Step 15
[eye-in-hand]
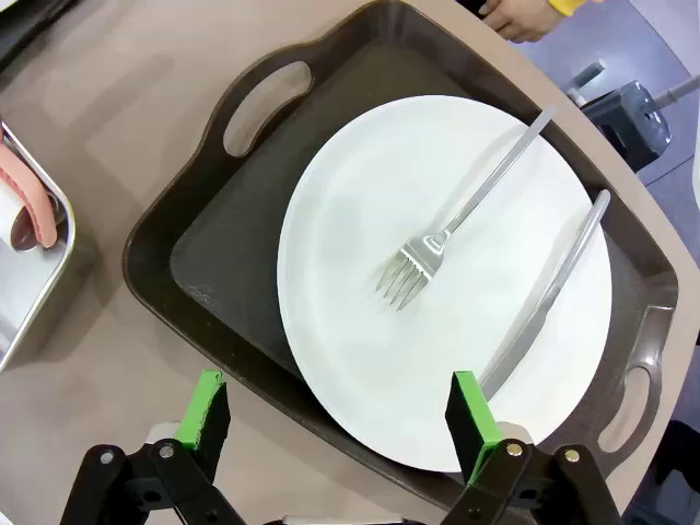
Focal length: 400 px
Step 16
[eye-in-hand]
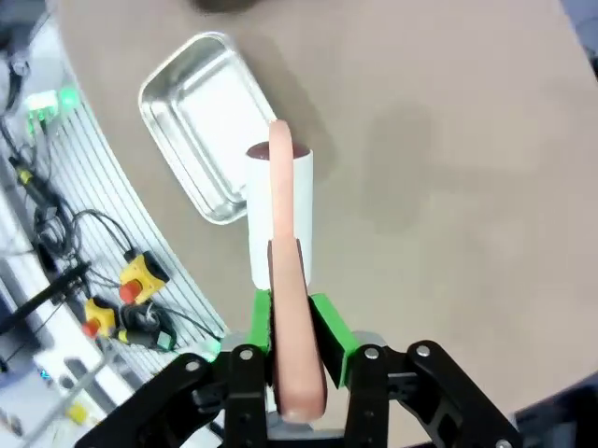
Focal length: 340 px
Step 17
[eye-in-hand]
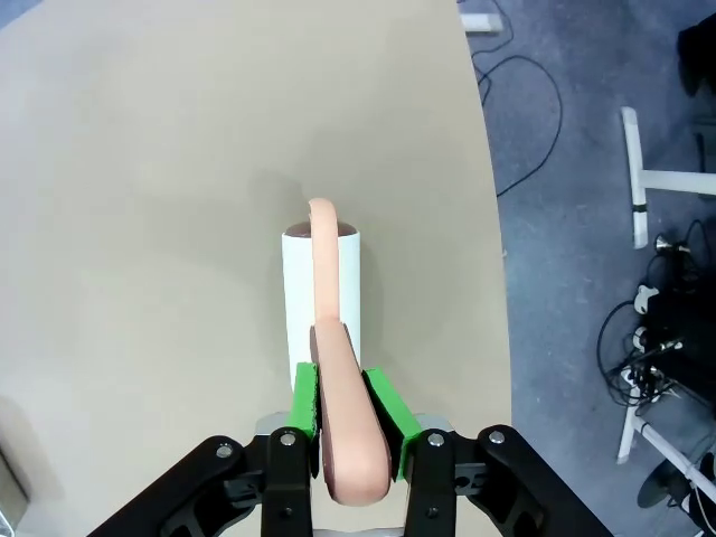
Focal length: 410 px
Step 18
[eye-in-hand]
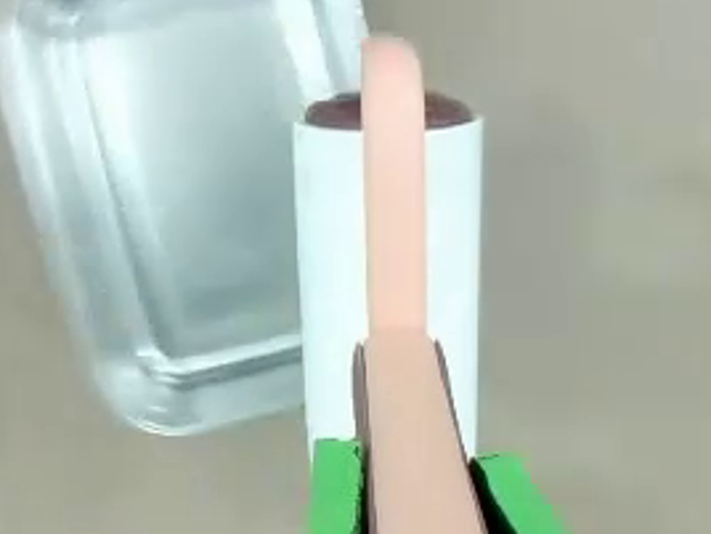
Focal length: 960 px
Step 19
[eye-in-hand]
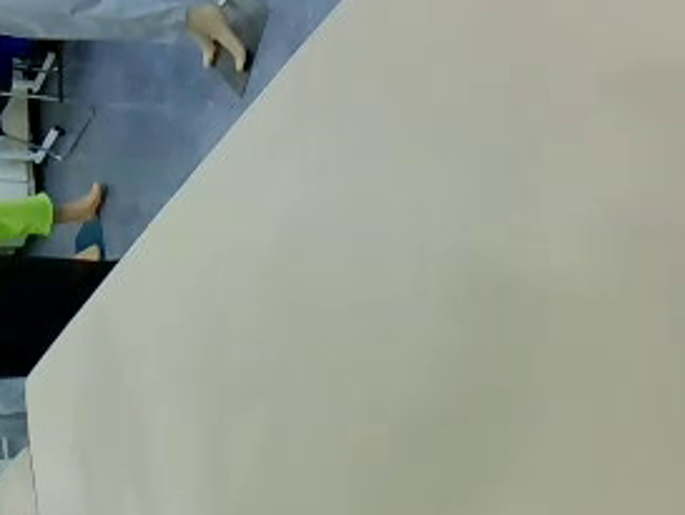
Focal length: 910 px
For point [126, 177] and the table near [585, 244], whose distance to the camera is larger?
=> point [126, 177]
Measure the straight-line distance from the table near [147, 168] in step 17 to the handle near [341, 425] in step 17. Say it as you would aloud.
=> twenty-three centimetres
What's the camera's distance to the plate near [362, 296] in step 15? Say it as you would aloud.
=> twenty-four centimetres
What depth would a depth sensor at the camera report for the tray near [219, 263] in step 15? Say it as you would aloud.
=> twenty-four centimetres
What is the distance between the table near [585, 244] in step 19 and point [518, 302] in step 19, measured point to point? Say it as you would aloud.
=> five centimetres
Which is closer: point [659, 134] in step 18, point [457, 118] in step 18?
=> point [457, 118] in step 18
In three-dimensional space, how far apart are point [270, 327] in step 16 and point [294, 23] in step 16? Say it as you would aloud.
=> thirty-two centimetres
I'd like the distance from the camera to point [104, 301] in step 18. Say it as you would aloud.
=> thirty-eight centimetres
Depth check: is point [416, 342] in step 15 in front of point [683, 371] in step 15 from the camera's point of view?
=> yes
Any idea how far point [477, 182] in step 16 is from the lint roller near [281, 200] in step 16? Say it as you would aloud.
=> twenty-six centimetres
